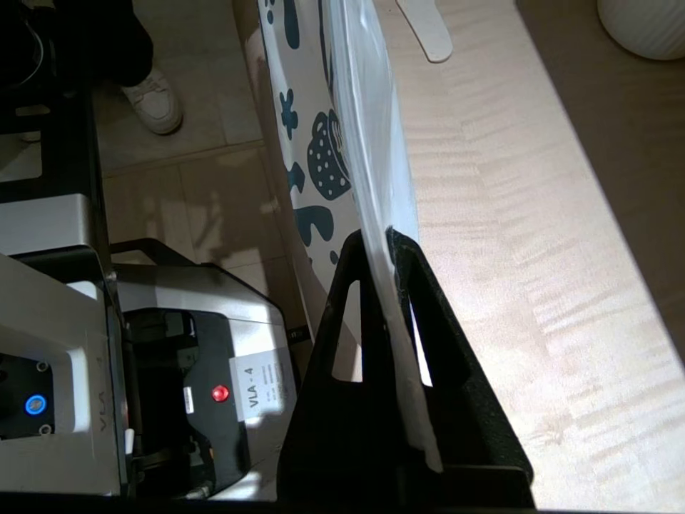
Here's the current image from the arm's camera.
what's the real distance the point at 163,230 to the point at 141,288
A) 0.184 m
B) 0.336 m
B
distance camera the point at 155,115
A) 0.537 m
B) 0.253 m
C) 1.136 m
C
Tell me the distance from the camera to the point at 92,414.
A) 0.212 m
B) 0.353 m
B
